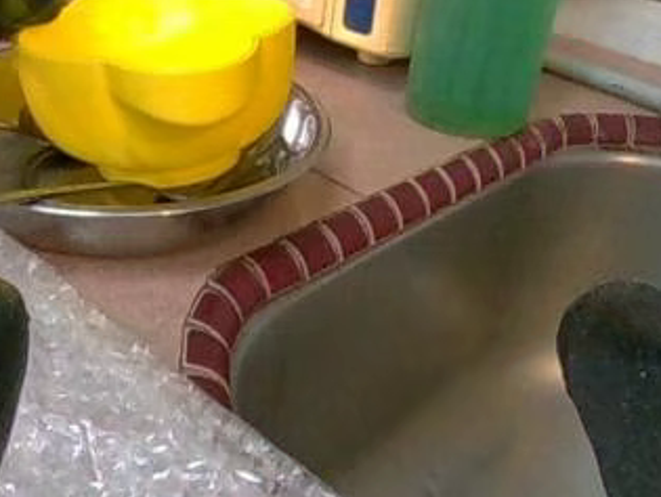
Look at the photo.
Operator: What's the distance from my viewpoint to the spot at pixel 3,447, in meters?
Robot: 0.089
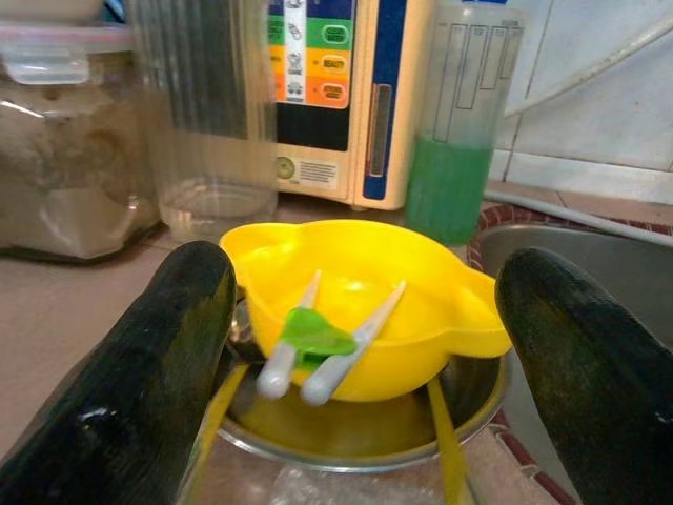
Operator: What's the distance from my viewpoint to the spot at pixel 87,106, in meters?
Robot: 0.244
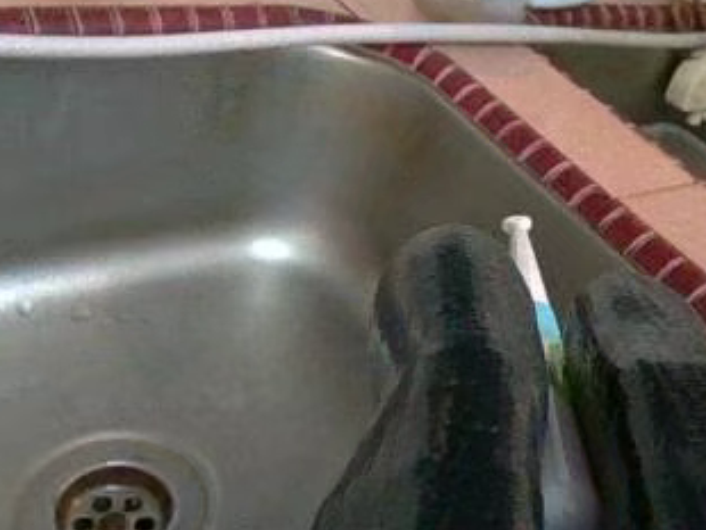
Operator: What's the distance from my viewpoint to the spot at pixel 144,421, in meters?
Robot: 0.476
